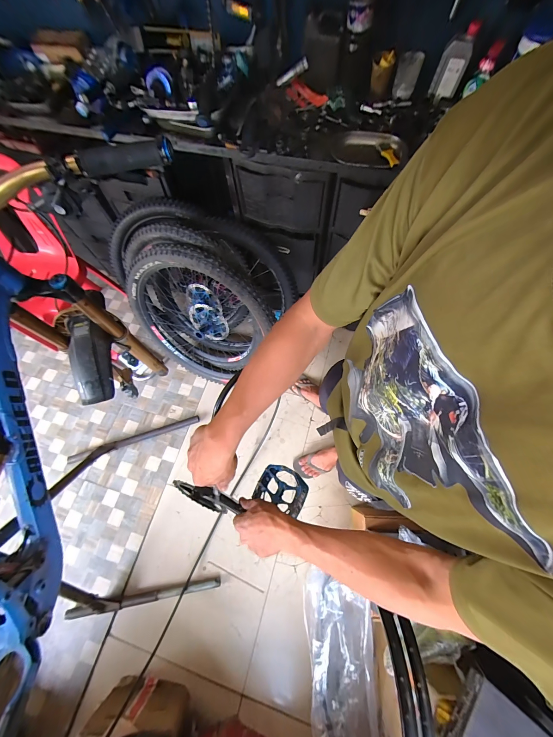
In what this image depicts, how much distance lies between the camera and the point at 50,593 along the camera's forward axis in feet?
1.919

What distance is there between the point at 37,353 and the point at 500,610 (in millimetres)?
2162

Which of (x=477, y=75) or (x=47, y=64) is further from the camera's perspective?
(x=47, y=64)

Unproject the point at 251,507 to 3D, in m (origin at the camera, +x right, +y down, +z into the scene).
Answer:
(-0.048, 0.270, 0.523)

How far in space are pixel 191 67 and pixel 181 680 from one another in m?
2.124

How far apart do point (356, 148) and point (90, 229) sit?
1345 millimetres

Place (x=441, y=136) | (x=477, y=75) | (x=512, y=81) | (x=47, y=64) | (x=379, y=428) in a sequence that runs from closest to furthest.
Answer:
(x=512, y=81) < (x=441, y=136) < (x=379, y=428) < (x=477, y=75) < (x=47, y=64)

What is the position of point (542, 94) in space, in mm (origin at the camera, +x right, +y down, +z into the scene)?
(154, -159, 157)

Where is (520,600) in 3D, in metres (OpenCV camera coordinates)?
(0.195, 0.185, 0.216)

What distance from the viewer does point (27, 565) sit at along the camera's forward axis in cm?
54.2

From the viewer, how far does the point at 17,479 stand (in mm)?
544

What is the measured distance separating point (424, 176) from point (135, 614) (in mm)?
1636

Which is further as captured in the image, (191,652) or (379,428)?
(191,652)

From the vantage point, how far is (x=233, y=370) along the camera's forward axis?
1.405m

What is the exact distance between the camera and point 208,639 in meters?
1.093

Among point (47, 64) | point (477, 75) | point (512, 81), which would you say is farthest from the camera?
point (47, 64)

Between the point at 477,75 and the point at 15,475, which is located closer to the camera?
the point at 15,475

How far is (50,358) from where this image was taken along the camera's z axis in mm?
1626

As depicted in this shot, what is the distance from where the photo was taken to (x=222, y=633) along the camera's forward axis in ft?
3.625

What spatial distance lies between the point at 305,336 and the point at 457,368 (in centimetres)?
20.4

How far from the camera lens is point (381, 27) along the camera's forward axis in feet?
2.624

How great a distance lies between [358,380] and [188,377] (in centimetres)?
122.7

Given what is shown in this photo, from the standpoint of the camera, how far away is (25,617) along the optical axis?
1.754 feet
